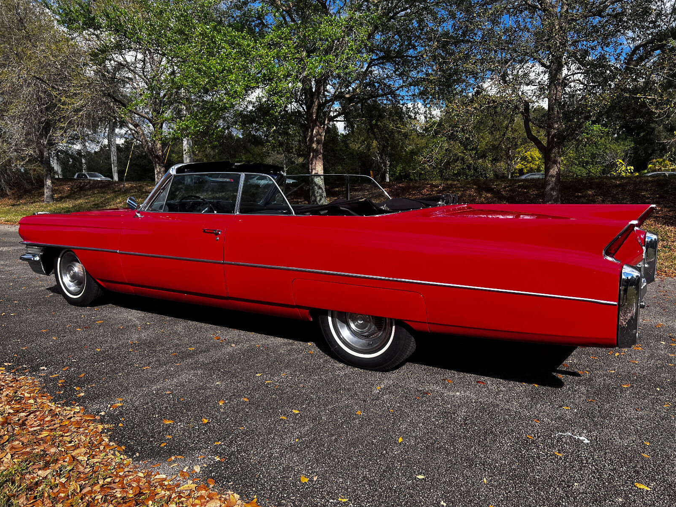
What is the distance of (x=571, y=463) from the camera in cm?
228

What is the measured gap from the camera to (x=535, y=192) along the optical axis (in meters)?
15.8

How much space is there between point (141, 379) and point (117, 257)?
5.45 ft

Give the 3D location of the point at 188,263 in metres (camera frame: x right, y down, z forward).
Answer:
(-1.35, 0.09, 3.95)

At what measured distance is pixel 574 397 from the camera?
9.70ft

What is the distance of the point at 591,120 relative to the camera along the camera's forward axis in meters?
10.5

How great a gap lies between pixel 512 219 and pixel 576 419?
1300 millimetres

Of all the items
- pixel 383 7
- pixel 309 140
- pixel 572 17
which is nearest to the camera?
pixel 572 17

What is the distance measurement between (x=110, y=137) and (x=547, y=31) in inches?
736

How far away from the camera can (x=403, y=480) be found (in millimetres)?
2160

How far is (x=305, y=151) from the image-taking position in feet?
66.7

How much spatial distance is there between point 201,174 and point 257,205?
2.52ft

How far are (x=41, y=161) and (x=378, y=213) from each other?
1042 inches

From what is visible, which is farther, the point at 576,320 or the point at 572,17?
the point at 572,17

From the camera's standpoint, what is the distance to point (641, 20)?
994 centimetres

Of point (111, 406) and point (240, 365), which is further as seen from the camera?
point (240, 365)

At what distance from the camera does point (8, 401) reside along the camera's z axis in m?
2.90

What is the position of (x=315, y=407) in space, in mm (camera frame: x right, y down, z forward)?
(-144, 1005, 2852)

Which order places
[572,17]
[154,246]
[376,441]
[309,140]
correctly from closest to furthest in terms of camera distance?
1. [376,441]
2. [154,246]
3. [572,17]
4. [309,140]

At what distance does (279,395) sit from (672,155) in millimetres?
11222

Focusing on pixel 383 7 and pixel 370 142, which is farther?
pixel 370 142

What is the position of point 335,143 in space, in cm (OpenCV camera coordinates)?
(-14, -528, 2089)

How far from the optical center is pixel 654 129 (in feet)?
94.9
